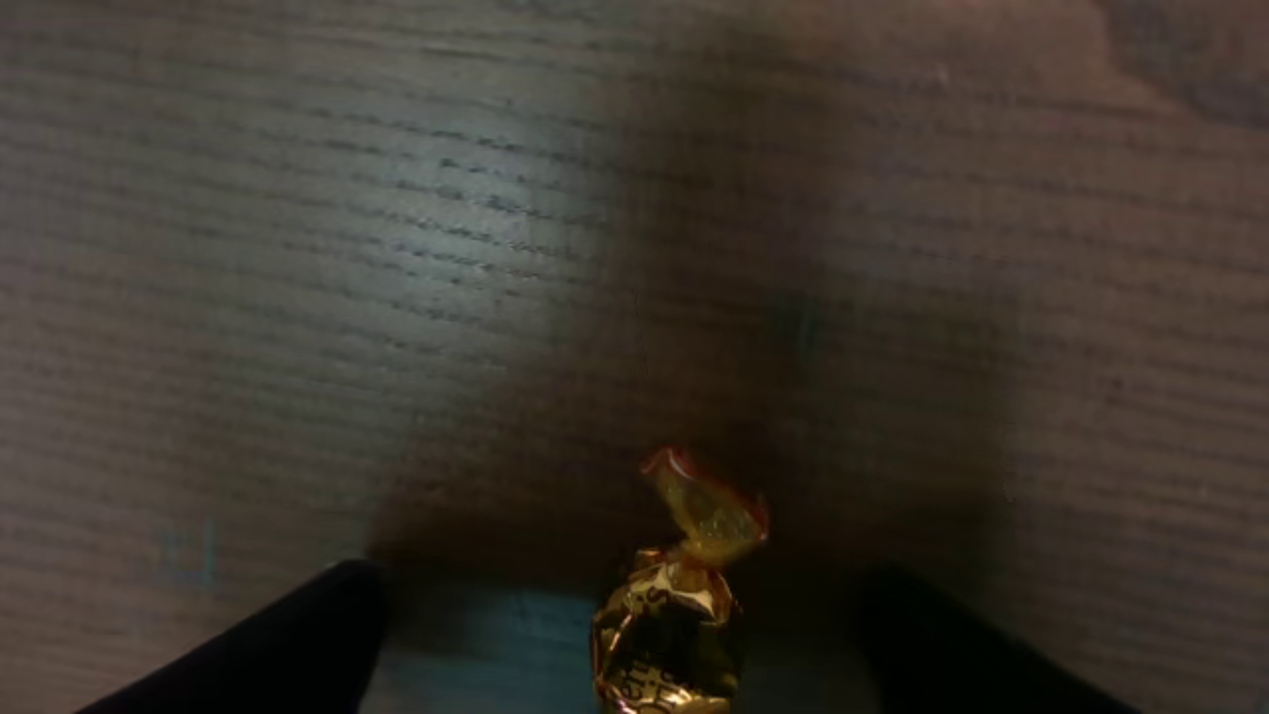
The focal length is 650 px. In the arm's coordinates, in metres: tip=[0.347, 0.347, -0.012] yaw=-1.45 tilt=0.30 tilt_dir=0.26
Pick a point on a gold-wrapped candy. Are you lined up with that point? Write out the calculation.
Gold-wrapped candy: at (665, 633)
Where the gripper would land: (633, 562)
Offset right in the image ≈ 0.005 m
Offset up in the image ≈ -0.001 m
Image right, in the arm's axes = (cos(yaw), sin(yaw)) = (cos(-1.45), sin(-1.45)) = (0.121, -0.993)
Image up, in the arm's axes = (-sin(yaw), cos(yaw)) = (0.993, 0.121)
Move = offset right × image right + offset up × image up = 0.005 × (0.121, -0.993) + (-0.001) × (0.993, 0.121) = (0.000, -0.005) m
Target = tip + move = (0.347, 0.347) + (0.000, -0.005) = (0.347, 0.342) m
Distance to move = √(0.000² + (-0.005)²) = 0.005 m
Lined up (within 0.02 m)? 0.005 < 0.02, so yes
